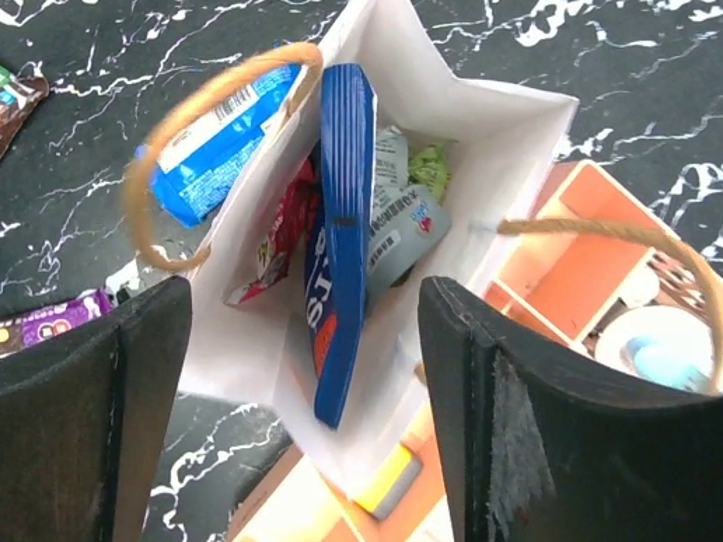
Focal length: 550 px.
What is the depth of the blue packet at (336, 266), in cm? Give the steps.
Real size ≈ 13.5 cm
Endpoints: (327, 424), (348, 65)
Apparent size = √((348 - 327)² + (424 - 65)²) = 360 px
Distance from the camera = focal length · real size / apparent size = 550 · 13.5 / 360 = 20.6 cm
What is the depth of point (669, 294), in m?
0.38
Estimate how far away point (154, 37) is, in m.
0.37
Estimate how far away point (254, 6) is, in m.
0.37
